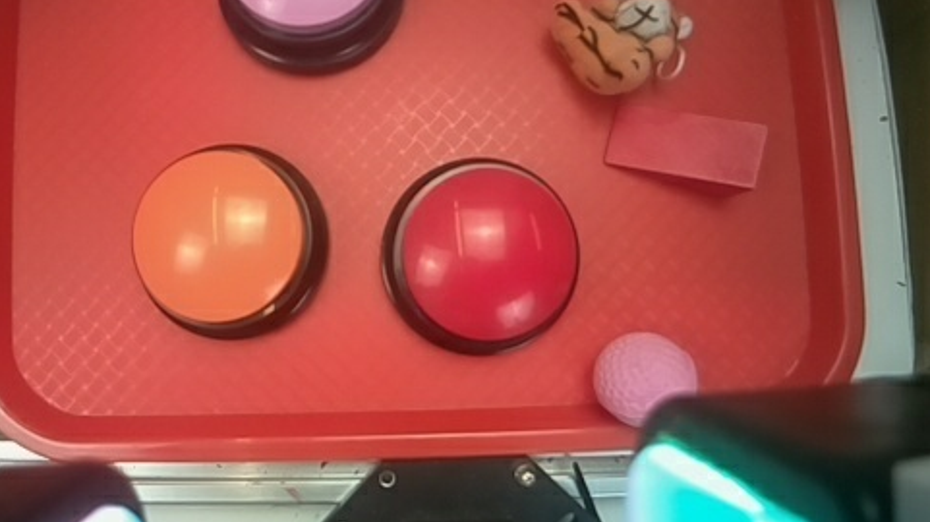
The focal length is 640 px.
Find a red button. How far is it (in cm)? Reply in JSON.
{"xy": [482, 254], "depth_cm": 27.0}
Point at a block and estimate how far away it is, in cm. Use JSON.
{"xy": [685, 147], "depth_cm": 30.2}
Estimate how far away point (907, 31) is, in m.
0.32
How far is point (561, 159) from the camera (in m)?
0.31
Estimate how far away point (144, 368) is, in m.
0.30
